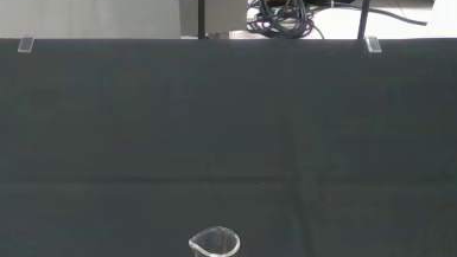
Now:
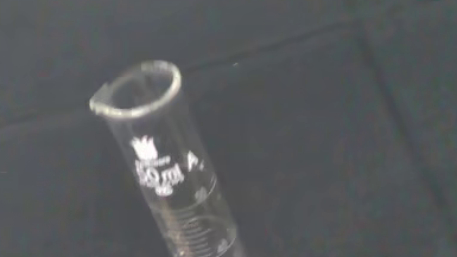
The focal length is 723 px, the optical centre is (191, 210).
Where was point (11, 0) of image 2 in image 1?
[32, 72]
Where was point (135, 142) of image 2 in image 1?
out of view
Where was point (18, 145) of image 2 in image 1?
[35, 199]
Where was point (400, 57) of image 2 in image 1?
[319, 216]
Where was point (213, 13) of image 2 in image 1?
[194, 139]
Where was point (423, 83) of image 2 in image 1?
[330, 239]
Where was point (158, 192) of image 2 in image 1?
out of view
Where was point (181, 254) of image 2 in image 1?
out of view
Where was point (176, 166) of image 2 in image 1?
out of view
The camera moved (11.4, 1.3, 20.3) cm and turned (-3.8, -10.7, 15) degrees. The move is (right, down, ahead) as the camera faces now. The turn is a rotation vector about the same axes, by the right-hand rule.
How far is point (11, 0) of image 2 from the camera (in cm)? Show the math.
Match in image 1: (32, 72)
Lens distortion: small
Without the rotation = (32, 72) rotated by (3.8, 10.7, -15) degrees = (131, 55)
Disparity in x = 131 - 11 = 120 px
Pixels from centre = 131 - 191 = -60 px
Depth = (focal length * move right - pixels from centre * move ahead) / disparity = (723 * 11.4 - (-60) * 20.3) / 120 = (8242.2 - (-1218)) / 120 = 9460.2 / 120 = 78.8 cm
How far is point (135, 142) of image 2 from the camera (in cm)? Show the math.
Match in image 1: out of view, so can't triangulate
Estimated depth: about 22.9 cm
